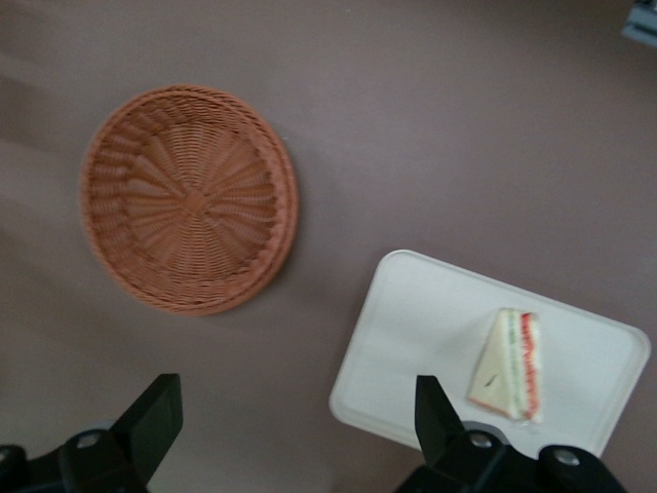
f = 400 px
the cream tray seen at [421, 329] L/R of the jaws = right
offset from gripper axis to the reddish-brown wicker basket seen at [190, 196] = left 0.180 m, up 0.063 m
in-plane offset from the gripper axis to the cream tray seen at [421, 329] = right 0.139 m, down 0.118 m
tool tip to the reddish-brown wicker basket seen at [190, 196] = 0.445 m
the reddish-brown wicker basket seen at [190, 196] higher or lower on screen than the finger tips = higher
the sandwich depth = 0.517 m
